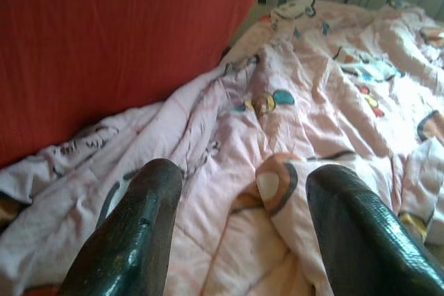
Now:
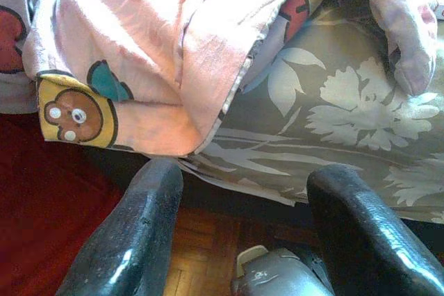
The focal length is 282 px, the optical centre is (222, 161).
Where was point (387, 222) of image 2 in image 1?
on the gripper
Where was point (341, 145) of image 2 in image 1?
out of view
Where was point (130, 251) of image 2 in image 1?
on the gripper
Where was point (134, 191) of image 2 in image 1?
on the gripper
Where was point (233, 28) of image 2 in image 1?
out of view
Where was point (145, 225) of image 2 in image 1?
on the gripper
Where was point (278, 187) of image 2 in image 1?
out of view
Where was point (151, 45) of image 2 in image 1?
out of view
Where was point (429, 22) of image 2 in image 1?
out of view
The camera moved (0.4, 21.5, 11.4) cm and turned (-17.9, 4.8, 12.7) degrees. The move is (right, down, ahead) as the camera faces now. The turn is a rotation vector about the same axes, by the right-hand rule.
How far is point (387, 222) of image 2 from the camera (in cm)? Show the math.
Match in image 1: it moves with the camera, so can't triangulate
Depth ≈ 6.3 cm
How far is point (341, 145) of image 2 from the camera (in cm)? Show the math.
Match in image 1: out of view, so can't triangulate
Depth ≈ 28.5 cm
